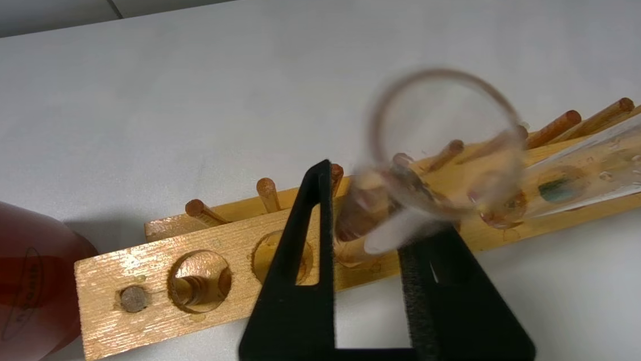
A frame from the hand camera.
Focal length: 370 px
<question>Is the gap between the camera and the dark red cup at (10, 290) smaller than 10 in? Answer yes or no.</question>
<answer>yes</answer>
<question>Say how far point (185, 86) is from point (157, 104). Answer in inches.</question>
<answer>approximately 0.9 in</answer>
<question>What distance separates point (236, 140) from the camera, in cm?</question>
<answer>approximately 23.9 cm</answer>
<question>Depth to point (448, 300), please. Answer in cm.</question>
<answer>approximately 7.5 cm</answer>
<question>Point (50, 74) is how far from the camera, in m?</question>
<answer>approximately 0.250 m</answer>
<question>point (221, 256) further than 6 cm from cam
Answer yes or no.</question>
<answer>yes</answer>
